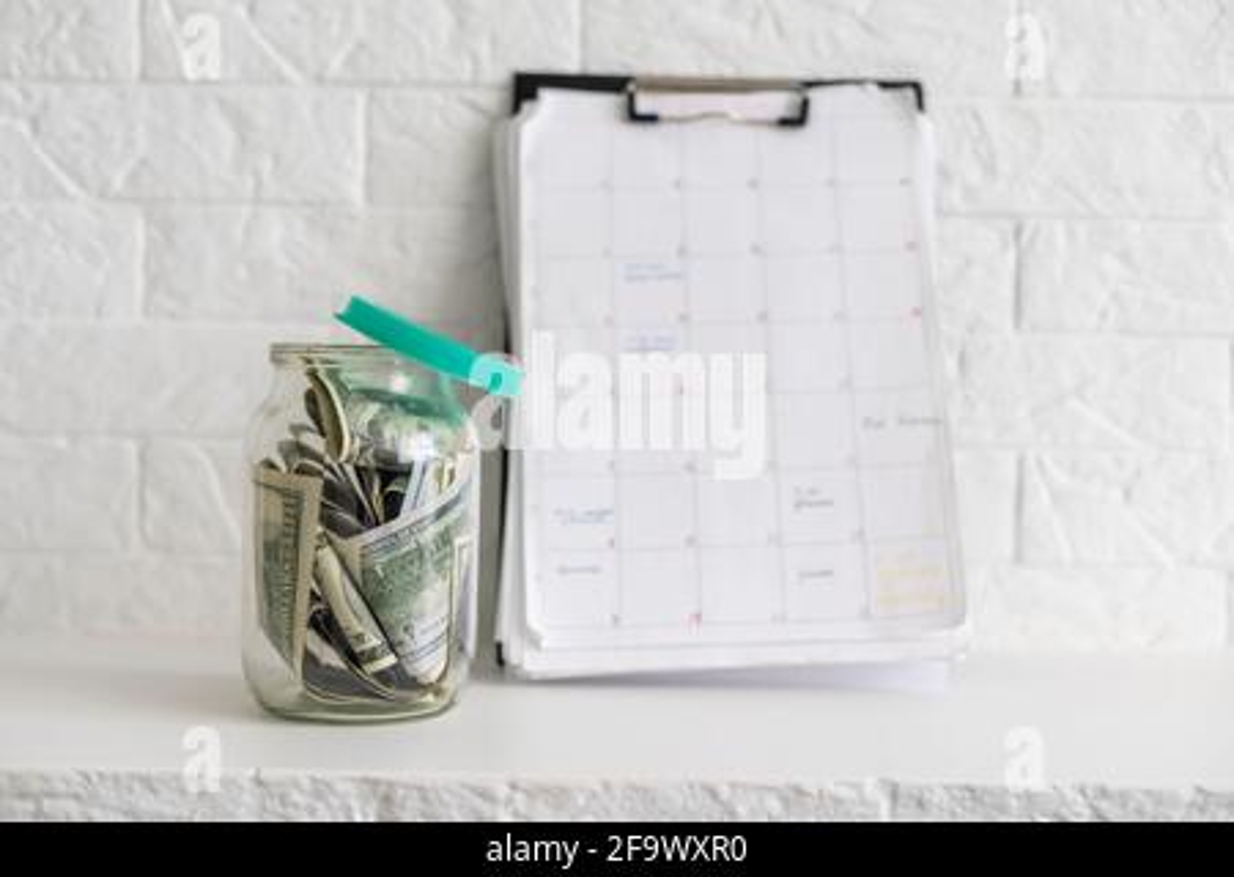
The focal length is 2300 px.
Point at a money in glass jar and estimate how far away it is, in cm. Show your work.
Location: (360, 535)
Endpoints: (357, 719), (363, 346)
Apparent span = √((363 - 357)² + (719 - 346)²) = 373 px
True span ≈ 16.5 cm
Distance = focal length × true span / apparent span = 2300 × 16.5 / 373 = 101.7 cm
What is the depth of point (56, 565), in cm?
121.0
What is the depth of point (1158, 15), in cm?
120.4
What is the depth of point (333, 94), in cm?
120.1
